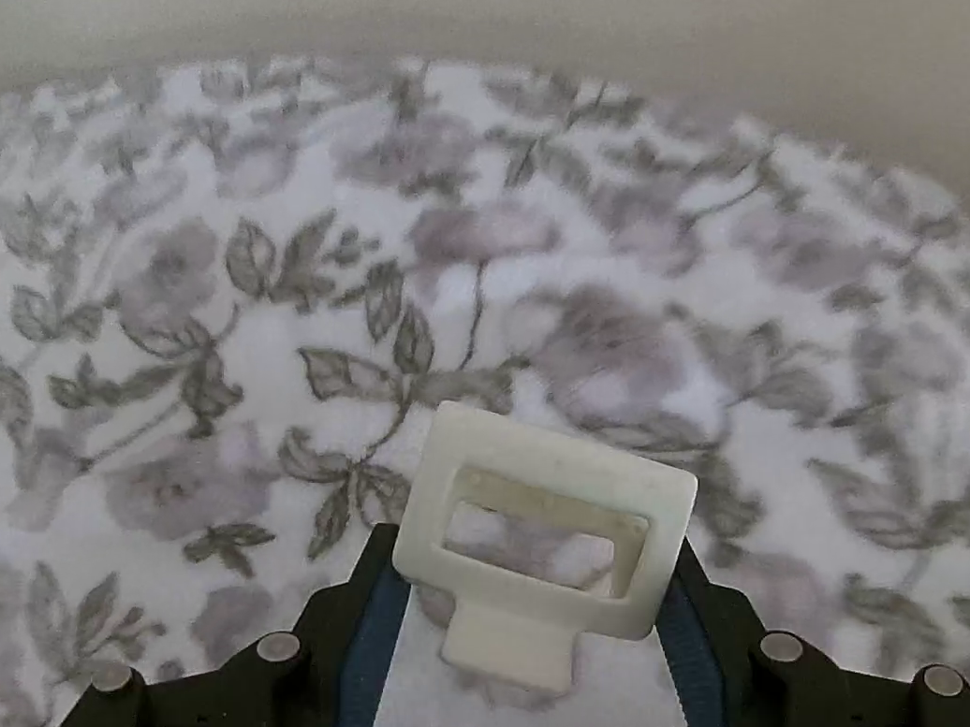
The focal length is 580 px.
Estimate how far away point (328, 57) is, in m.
0.324
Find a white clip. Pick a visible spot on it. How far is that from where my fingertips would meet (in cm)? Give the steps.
Where the fingertips would meet: pixel (521, 541), depth ≈ 13.1 cm
White clip: pixel (517, 625), depth ≈ 9.8 cm
Ahead = object depth - fingertip depth = 9.8 - 13.1 = -3.3 cm
Right of the fingertips ≈ -0.1 cm
Down from the fingertips ≈ 0.7 cm
Straight-line distance = √(ahead² + right² + down²) = √((-3.3)² + (-0.1)² + 0.7²) = 3.4 cm
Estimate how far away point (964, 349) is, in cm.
23.5
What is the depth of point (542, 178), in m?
0.269
